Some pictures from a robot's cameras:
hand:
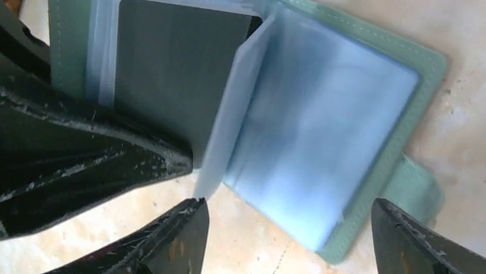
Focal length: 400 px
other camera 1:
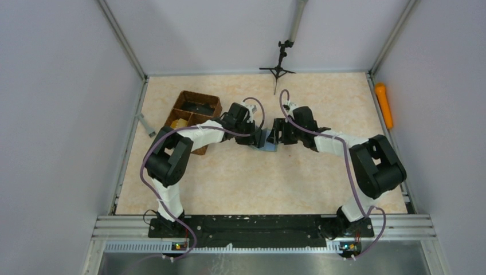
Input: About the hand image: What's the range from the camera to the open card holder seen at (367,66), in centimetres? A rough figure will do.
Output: Roughly 17cm
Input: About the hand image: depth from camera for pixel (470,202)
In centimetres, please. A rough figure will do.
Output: Roughly 15cm
